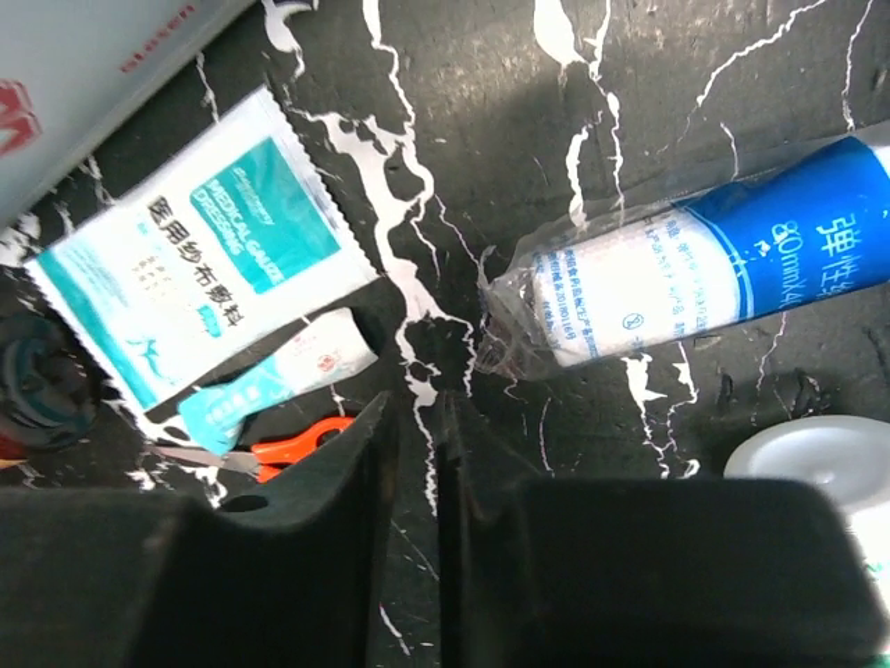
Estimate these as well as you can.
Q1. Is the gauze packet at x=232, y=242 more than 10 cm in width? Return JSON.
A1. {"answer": false}

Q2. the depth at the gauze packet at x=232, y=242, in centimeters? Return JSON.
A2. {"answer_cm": 16.2}

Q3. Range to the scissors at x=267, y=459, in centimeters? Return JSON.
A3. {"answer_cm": 18.9}

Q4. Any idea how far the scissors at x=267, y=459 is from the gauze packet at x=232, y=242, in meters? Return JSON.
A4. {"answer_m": 0.075}

